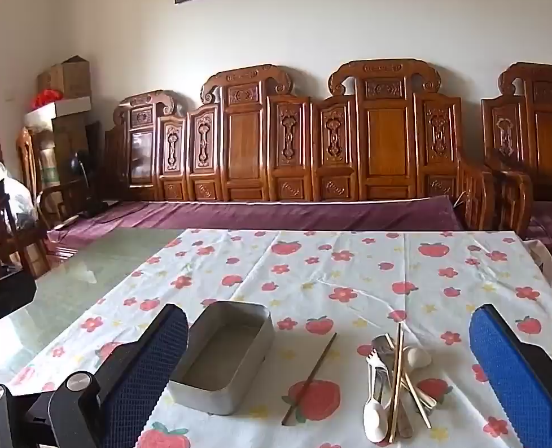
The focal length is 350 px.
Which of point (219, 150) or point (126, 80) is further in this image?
point (126, 80)

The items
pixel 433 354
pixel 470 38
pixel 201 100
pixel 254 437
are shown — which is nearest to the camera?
pixel 254 437

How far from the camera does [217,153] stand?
179.7cm

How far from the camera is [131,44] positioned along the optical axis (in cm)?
186.3

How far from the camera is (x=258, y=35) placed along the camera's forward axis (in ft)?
5.250

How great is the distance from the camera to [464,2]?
3.907ft

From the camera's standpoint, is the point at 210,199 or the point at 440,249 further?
the point at 210,199

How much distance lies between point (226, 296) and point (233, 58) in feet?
4.591

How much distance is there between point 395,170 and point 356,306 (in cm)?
100.7

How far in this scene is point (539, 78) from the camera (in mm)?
1144

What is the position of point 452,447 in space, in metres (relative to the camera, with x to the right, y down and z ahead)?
(0.201, 0.278, 0.319)

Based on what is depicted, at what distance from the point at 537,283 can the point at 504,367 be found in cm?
69.6

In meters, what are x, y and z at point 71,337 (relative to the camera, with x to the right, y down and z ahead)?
(-0.450, 0.243, 0.630)

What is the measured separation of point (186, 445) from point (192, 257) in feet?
1.950

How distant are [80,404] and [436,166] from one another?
1573 mm

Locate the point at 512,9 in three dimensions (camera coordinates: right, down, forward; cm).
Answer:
(106.1, -100.9, 110.7)

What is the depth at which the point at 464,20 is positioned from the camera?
1.225 meters

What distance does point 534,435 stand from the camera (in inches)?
2.17

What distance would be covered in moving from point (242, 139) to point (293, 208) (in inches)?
18.79

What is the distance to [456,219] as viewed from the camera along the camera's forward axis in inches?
46.73

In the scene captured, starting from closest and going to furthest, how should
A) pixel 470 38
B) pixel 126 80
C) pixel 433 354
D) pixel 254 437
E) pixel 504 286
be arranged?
pixel 254 437, pixel 433 354, pixel 504 286, pixel 470 38, pixel 126 80

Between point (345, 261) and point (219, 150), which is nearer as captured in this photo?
point (345, 261)

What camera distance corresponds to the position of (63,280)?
886 mm
